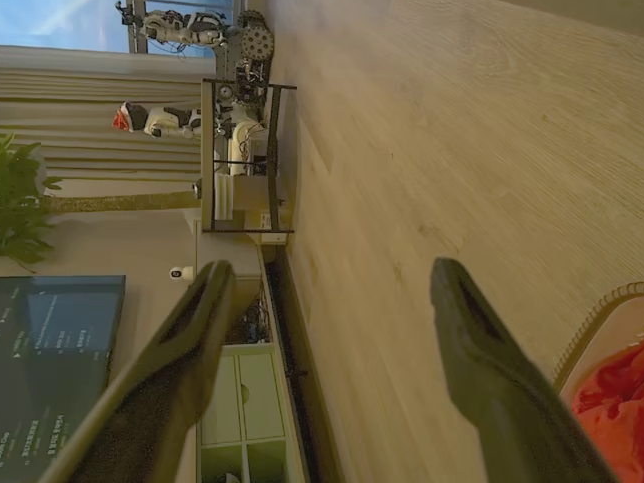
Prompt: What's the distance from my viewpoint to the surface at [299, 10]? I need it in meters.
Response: Estimated at 2.318 meters.

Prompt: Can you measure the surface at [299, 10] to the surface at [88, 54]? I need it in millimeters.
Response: Around 2013 millimeters.

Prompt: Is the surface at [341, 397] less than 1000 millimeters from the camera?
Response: no

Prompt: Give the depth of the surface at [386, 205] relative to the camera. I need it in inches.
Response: 50.8 inches from the camera.

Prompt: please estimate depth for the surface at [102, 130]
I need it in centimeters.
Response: I'd say 366.8 centimeters.

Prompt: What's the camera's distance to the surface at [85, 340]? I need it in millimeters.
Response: Estimated at 2383 millimeters.

